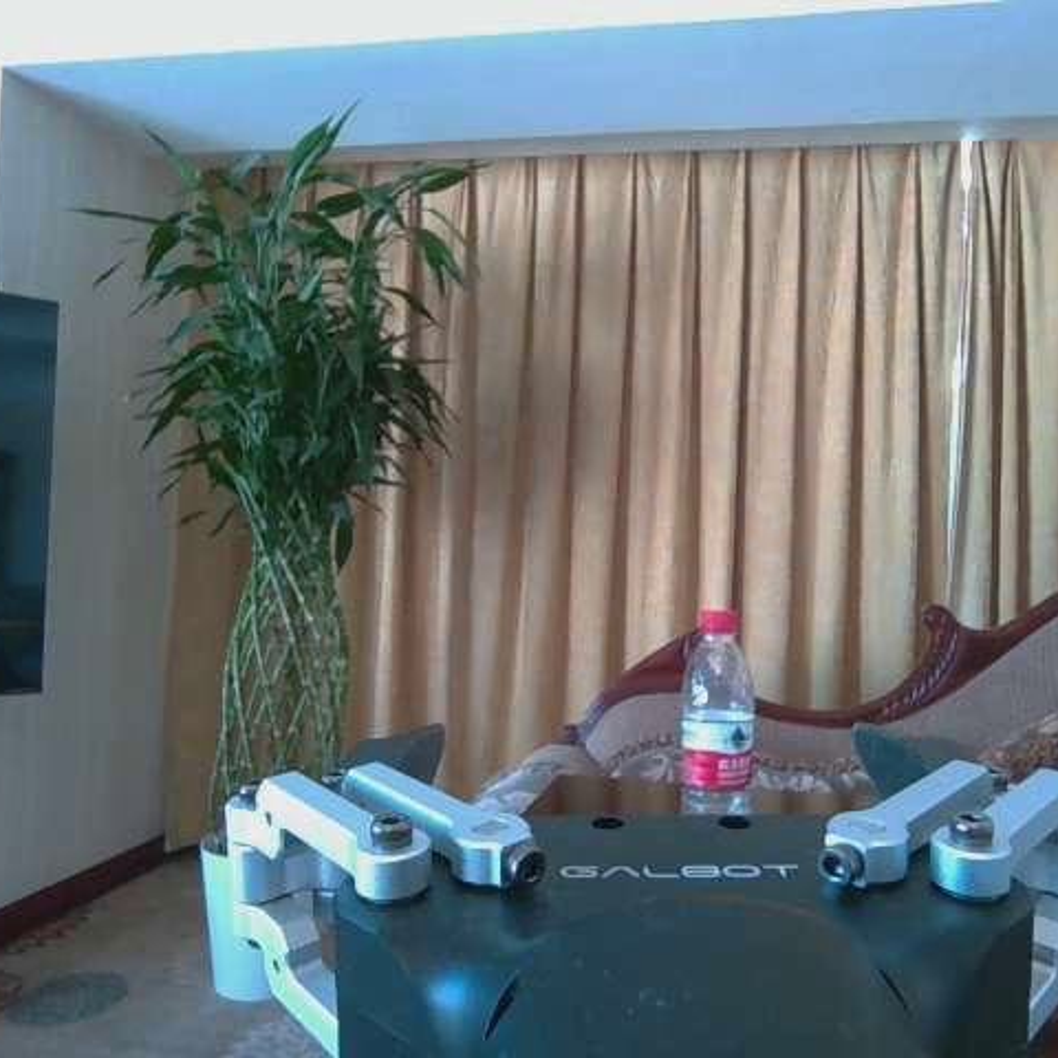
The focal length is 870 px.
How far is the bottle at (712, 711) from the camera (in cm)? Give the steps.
Physical size ≈ 5.7 cm
Opposite edges: (684, 711), (752, 711)
Size in the image = 752 - 684 = 68 px
Depth = focal length × physical size / size in the image = 870 × 5.7 / 68 = 72.9 cm
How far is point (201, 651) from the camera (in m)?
2.883
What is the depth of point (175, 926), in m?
2.395
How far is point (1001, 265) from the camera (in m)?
2.575
